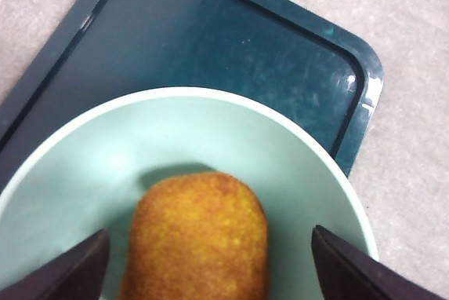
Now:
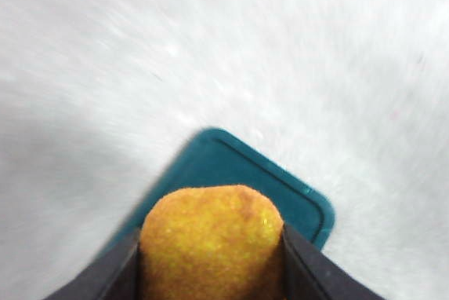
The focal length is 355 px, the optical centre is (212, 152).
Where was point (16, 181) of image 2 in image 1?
out of view
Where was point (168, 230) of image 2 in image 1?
moved
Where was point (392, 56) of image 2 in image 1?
out of view
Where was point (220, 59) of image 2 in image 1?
out of view
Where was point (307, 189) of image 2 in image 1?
[328, 31]
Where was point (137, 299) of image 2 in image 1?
on the gripper
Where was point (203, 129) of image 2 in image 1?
out of view
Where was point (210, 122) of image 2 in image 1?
out of view
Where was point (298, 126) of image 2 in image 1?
out of view
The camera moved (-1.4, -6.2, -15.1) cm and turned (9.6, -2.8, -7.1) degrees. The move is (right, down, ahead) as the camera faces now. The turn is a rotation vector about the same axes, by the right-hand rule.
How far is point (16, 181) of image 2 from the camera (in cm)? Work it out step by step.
In image 1: out of view, so can't triangulate
Estimated depth ≈ 33.3 cm
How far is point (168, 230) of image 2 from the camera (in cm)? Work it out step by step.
In image 1: it moved, so can't triangulate
Estimated depth ≈ 10.7 cm
